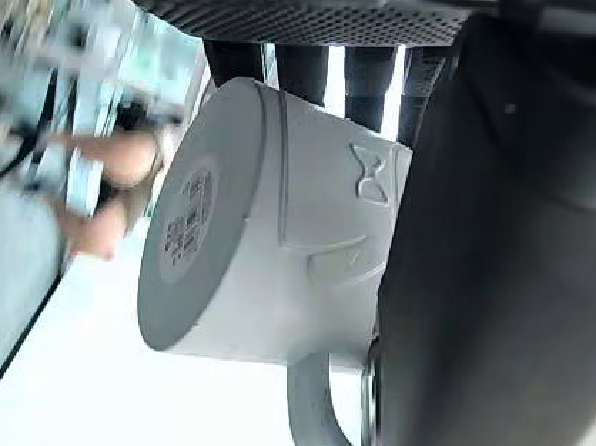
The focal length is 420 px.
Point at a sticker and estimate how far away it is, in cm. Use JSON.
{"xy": [188, 218], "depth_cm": 10.3}
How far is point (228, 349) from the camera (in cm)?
9.0
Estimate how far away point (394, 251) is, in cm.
6.3
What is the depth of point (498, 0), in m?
0.051
